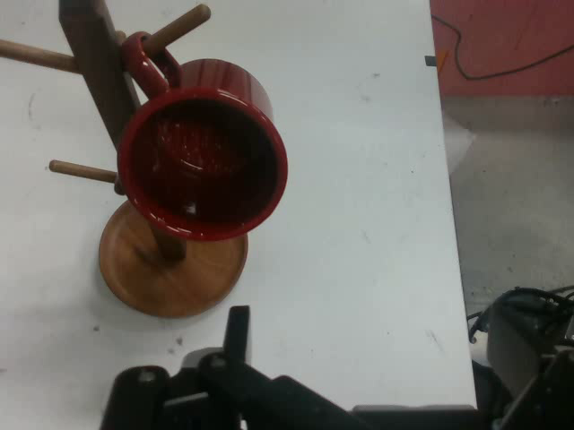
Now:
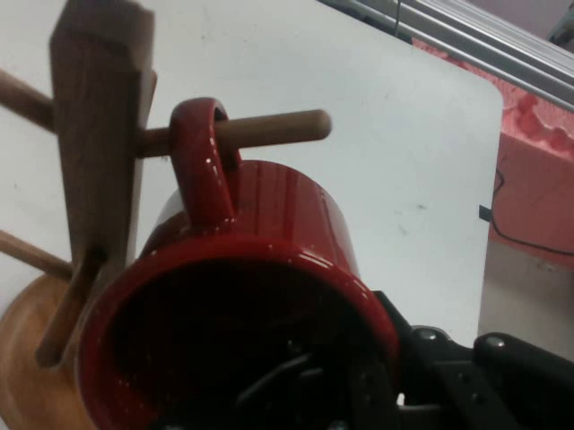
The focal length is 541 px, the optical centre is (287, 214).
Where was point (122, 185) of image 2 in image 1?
[122, 90]
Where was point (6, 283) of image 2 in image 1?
[94, 228]
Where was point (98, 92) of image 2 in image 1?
[88, 37]
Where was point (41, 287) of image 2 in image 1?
[117, 219]
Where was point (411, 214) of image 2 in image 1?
[368, 83]
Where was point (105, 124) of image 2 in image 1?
[98, 54]
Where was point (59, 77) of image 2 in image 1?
[68, 36]
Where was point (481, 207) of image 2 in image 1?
[426, 57]
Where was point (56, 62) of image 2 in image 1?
[64, 28]
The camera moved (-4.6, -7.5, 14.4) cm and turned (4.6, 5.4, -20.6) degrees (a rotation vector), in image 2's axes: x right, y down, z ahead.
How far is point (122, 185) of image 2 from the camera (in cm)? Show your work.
Match in image 1: (122, 90)
Lens distortion: small
With the camera's turn undone = (122, 90) rotated by (-4.6, -5.4, 20.6) degrees = (117, 72)
Shift in y = 72 - 185 = -113 px
Pixels from centre = 72 - 214 = -142 px
Depth = (focal length * move down - pixels from centre * move ahead) / shift = (541 * (-7.5) - (-142) * 14.4) / (-113) = (-4057.5 - (-2044.8)) / (-113) = -2012.7 / (-113) = 17.8 cm
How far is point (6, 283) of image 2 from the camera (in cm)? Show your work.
Match in image 1: (94, 228)
Lens distortion: small
With the camera's turn undone = (94, 228) rotated by (-4.6, -5.4, 20.6) degrees = (35, 191)
Shift in y = 191 - 283 = -92 px
Pixels from centre = 191 - 214 = -23 px
Depth = (focal length * move down - pixels from centre * move ahead) / shift = (541 * (-7.5) - (-23) * 14.4) / (-92) = (-4057.5 - (-331.2)) / (-92) = -3726.3 / (-92) = 40.5 cm
